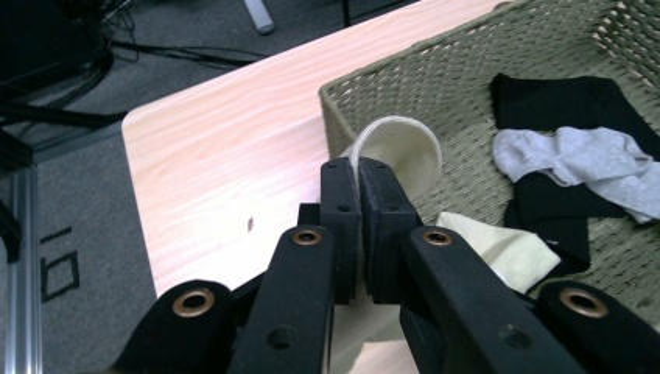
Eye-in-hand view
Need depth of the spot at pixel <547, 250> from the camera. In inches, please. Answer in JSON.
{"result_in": 12.0}
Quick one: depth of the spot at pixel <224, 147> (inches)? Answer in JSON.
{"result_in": 16.0}
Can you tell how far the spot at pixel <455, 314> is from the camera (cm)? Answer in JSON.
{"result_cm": 5.5}
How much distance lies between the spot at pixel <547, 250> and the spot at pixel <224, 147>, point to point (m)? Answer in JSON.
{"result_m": 0.355}
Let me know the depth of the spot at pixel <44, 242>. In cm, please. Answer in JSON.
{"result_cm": 104.3}
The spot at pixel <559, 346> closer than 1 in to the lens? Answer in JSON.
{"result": false}
